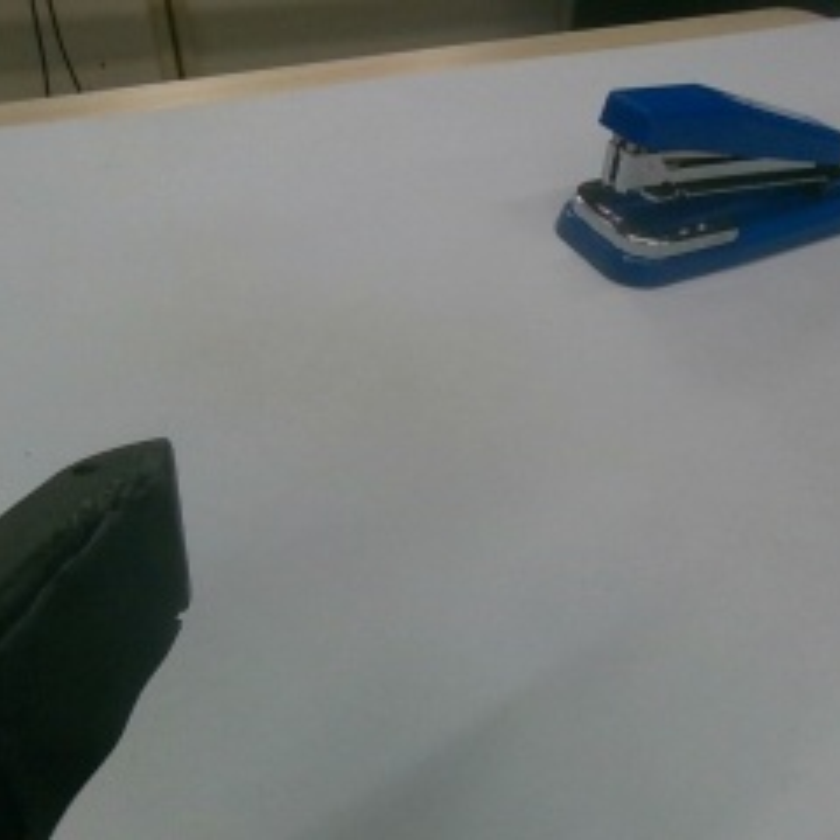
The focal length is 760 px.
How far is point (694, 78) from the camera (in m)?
0.449
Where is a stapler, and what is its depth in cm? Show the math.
Location: (726, 183)
Endpoints: (562, 210), (838, 131)
Size in pixels = √((838 - 562)² + (210 - 131)²) = 287 px
True size ≈ 11.4 cm
Depth = focal length · true size / size in pixels = 760 · 11.4 / 287 = 30.2 cm
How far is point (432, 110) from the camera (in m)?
0.388
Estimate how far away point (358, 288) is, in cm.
26.7
